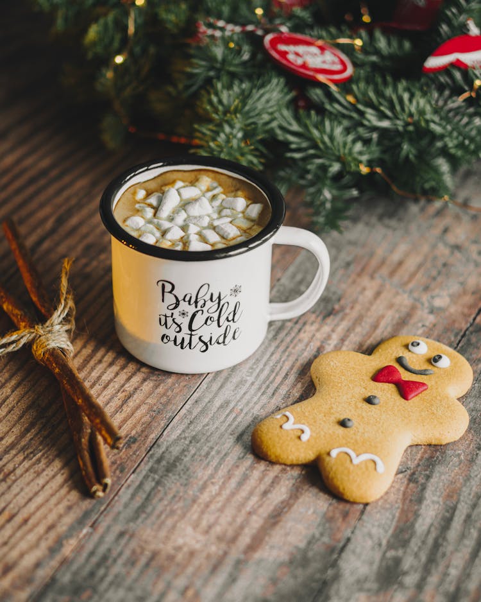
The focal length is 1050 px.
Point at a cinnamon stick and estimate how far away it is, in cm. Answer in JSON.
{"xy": [82, 443], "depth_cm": 48.2}
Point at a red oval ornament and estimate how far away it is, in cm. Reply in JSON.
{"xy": [308, 57], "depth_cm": 59.5}
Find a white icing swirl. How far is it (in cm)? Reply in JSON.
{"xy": [359, 457], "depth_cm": 47.8}
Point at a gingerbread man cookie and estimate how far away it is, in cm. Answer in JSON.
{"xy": [369, 413], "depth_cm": 50.0}
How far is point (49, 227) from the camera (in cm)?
62.5
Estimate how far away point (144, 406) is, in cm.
51.3
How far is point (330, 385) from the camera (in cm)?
51.5
